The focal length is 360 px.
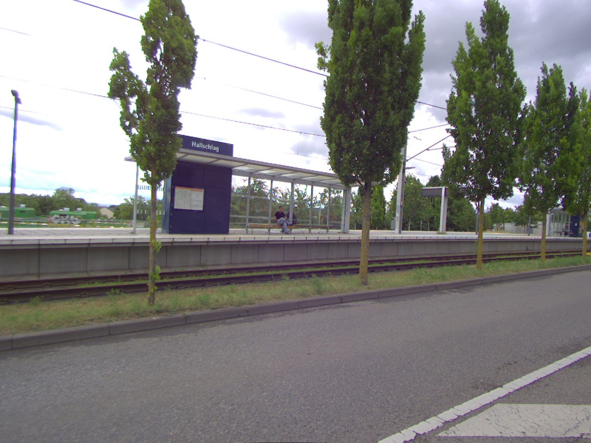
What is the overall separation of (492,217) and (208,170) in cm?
7463

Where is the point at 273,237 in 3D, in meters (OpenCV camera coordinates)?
(-0.84, 0.60, 14.08)

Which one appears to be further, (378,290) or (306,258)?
(306,258)

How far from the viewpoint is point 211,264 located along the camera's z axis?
1273 cm

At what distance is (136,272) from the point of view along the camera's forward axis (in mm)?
10464

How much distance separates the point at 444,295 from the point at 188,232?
8625 mm

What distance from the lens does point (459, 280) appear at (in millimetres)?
9181

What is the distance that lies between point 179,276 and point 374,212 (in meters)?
35.7

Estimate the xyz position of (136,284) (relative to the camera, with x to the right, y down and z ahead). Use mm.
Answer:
(-4001, 1526, 9086)

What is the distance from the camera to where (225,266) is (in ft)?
39.8

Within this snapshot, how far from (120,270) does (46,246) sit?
7.52 ft

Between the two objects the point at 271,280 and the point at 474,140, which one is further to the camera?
the point at 474,140

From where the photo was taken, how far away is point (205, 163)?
573 inches

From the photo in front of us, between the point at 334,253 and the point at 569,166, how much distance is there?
10.2 m

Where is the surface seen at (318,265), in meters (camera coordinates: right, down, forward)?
(0.86, 1.59, 13.47)

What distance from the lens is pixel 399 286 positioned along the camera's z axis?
7.94 meters

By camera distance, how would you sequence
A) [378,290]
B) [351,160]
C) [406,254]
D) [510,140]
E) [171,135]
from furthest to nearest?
[406,254], [510,140], [351,160], [378,290], [171,135]

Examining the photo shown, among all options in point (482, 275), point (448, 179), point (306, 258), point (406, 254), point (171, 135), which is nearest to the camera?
point (171, 135)

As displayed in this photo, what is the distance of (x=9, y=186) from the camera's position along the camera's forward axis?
36.6 feet

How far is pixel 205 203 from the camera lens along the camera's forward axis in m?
14.6

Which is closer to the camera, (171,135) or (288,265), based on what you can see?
(171,135)

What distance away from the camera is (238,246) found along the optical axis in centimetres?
1393

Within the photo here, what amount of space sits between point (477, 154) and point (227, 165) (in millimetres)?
9353
